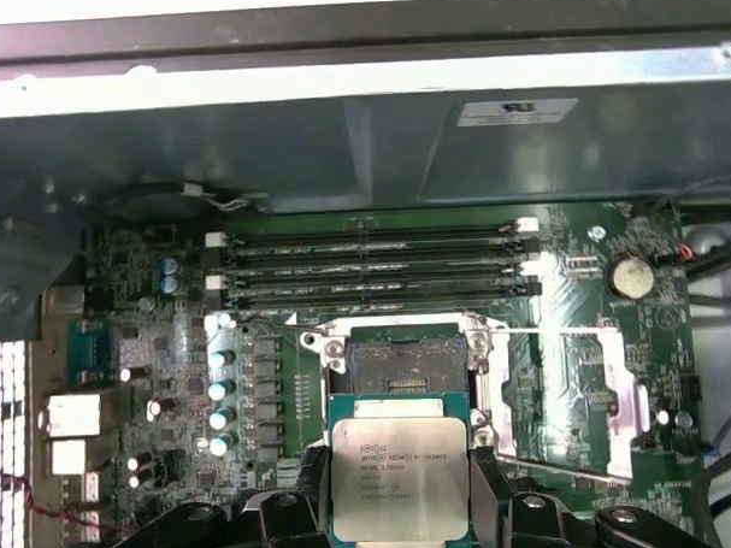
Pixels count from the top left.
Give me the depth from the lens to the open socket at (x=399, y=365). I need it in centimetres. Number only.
23.3
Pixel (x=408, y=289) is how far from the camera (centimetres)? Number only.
23.7
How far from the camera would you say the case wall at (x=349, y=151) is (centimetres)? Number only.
15.8
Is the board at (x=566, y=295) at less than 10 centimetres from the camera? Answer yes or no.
no
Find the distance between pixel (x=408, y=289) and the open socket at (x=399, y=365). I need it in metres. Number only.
0.037
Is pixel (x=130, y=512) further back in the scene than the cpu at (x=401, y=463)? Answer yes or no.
yes
